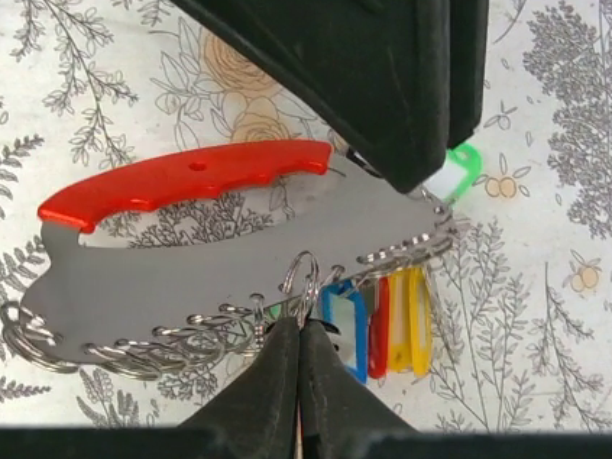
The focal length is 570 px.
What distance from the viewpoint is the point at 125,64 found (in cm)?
23.0

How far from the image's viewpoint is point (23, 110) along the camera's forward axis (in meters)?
0.218

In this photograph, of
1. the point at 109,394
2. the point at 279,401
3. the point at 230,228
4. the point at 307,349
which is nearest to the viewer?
the point at 279,401

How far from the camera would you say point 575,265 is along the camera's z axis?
27.1 cm

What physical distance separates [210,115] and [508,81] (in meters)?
0.144

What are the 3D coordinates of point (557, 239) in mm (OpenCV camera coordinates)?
(120, 5, 271)

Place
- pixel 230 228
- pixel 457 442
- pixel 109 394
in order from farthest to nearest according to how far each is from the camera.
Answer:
pixel 230 228, pixel 109 394, pixel 457 442

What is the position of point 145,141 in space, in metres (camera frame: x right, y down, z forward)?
(-0.064, -0.035, 0.228)

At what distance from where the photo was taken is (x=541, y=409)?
25.6cm

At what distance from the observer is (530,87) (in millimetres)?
278

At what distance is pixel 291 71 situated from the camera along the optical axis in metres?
0.114

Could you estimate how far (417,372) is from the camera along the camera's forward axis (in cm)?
23.4

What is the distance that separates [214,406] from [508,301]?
8.00 inches

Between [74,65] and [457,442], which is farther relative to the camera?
[74,65]

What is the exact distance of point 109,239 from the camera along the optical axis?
8.66 inches

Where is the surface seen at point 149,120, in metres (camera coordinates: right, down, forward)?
(-0.063, -0.043, 0.230)

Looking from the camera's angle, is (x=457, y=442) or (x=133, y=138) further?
(x=133, y=138)

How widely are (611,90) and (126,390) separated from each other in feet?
0.890

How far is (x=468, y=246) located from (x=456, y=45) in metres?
0.149

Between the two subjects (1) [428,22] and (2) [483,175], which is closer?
(1) [428,22]

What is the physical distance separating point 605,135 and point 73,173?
251mm

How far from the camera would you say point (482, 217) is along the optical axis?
262mm

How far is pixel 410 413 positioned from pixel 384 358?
0.036 m
